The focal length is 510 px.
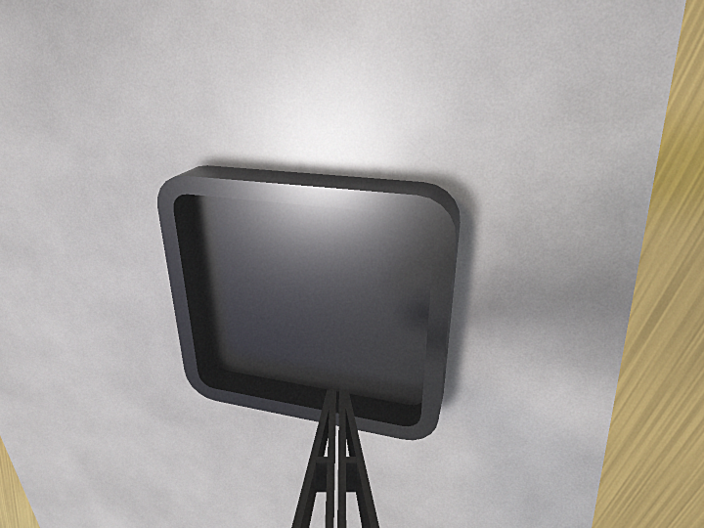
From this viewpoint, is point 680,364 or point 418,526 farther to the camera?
point 418,526

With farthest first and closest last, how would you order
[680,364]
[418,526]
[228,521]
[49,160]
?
1. [228,521]
2. [418,526]
3. [49,160]
4. [680,364]

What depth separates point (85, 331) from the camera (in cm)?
25.2

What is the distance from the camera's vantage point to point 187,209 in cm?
19.6

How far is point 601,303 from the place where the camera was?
174mm

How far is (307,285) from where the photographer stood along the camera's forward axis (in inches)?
7.89

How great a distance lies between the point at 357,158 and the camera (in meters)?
0.177

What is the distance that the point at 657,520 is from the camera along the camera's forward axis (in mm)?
203

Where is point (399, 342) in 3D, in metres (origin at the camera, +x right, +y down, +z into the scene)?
(0.019, 0.031, 0.199)

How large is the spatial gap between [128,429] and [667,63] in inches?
11.28

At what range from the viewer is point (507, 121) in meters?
0.159

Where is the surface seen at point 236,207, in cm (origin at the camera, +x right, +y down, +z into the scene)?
(-4.5, -2.2, 19.5)

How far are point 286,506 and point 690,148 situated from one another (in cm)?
23.7

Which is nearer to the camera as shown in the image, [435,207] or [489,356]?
[435,207]

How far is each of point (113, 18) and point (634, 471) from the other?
259mm

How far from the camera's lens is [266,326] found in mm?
214

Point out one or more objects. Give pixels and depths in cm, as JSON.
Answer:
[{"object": "tray", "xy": [313, 291], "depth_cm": 20.1}]

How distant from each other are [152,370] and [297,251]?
110mm
